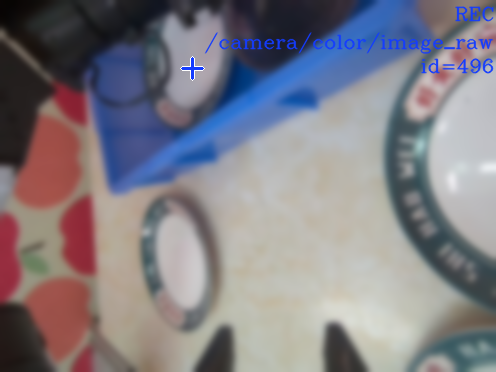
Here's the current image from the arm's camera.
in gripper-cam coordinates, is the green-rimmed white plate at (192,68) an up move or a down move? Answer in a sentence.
The gripper should go up.

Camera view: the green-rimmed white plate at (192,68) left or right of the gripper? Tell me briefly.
Left, judging by the image.

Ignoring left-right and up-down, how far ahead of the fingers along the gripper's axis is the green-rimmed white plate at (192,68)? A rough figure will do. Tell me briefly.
Around 32cm forward.

